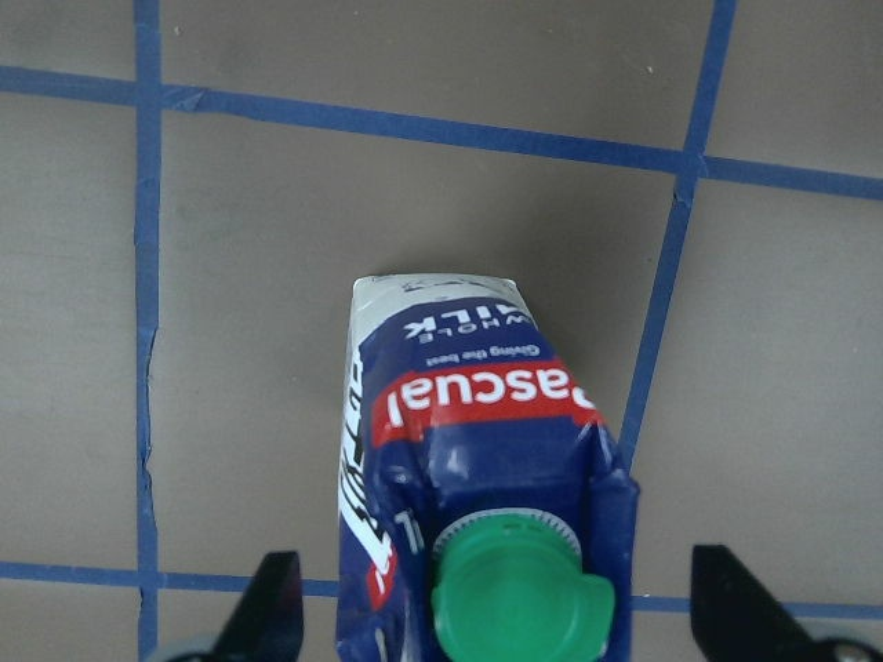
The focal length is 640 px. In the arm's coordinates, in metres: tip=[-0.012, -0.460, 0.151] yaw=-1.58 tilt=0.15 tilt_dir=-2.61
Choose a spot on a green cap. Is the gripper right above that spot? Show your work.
Green cap: at (523, 606)
Going straight down, the gripper lands at: (444, 374)
Gap right in the picture ~ 0.001 m
Gap up in the picture ~ 0.015 m, after correcting for the viewing angle (in raw pixels, the point is below the landing spot)
Picture right, in the arm's axes = (cos(yaw), sin(yaw)) = (cos(-1.58), sin(-1.58)) = (-0.009, -1.000)
Picture up, in the arm's axes = (-sin(yaw), cos(yaw)) = (1.000, -0.009)
Move = gap right * picture right + gap up * picture up = 0.001 * (-0.009, -1.000) + 0.015 * (1.000, -0.009) = (0.015, -0.001) m
Target = tip + move = (-0.012, -0.460) + (0.015, -0.001) = (0.003, -0.461) m
Length of the move = sqrt(0.015**2 + (-0.001)**2) = 0.015 m
Lined up (within 0.02 m)? 0.015 < 0.02, so yes
